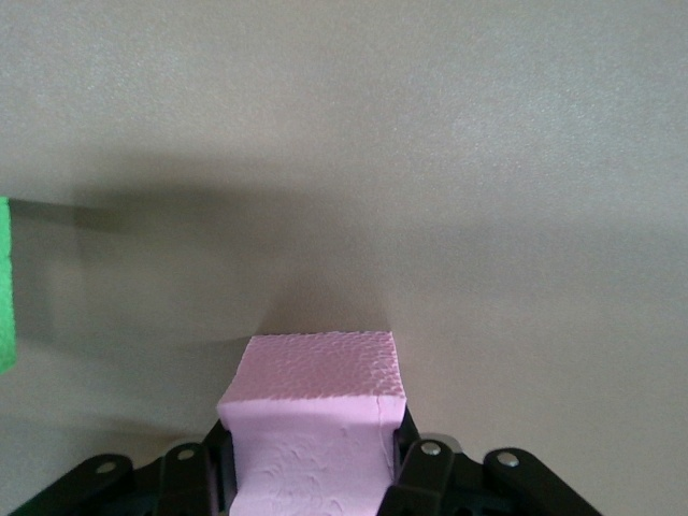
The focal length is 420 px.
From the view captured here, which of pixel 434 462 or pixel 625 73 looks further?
pixel 625 73

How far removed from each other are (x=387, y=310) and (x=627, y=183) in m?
0.11

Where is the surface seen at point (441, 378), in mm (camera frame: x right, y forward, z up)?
(42, 185, -53)

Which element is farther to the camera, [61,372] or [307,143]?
[61,372]

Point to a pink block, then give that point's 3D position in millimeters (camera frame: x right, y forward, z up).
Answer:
[318, 415], at (-8, 122, -46)

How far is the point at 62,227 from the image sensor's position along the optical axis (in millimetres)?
170

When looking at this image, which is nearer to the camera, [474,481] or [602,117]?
[474,481]

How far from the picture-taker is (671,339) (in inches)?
7.14

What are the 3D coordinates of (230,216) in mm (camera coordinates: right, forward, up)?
(-47, 169, 18)

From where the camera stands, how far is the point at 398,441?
12.4 cm

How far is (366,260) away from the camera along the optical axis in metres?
0.17

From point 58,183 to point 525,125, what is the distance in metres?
0.19

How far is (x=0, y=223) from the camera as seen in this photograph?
14.2 centimetres

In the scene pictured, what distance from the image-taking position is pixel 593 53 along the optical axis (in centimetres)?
15.6

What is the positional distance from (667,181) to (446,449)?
0.14 metres

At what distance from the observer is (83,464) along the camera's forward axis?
0.10 meters

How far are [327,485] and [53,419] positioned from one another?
0.14m

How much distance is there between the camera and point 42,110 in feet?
0.53
